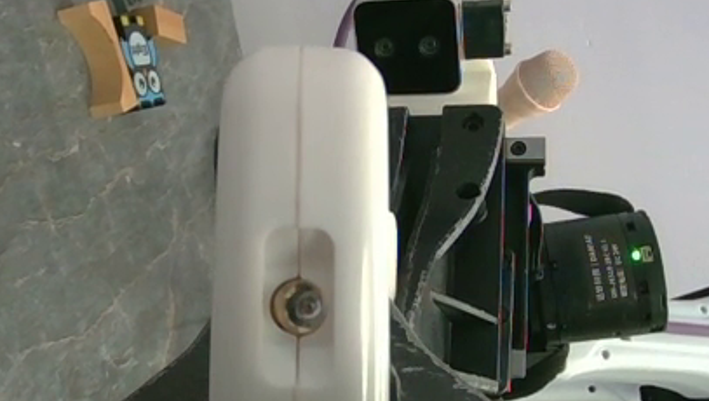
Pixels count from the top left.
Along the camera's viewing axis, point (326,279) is 7 cm out.
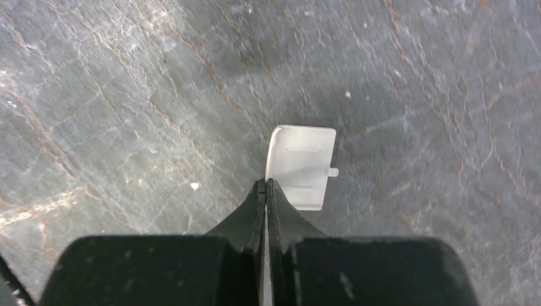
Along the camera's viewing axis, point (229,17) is 13 cm out.
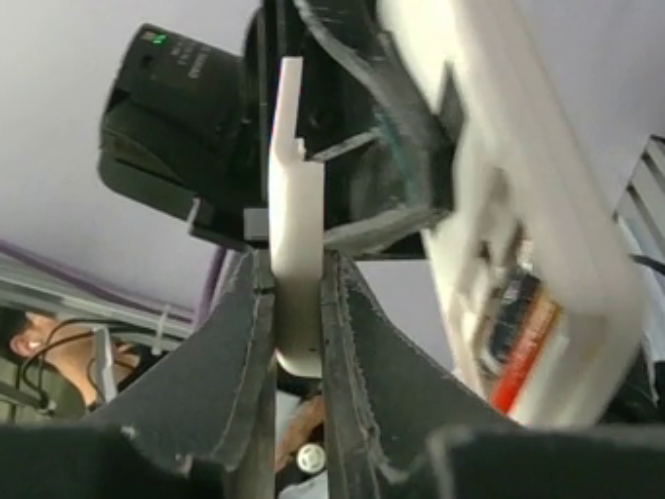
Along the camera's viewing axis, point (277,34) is 25 cm out.
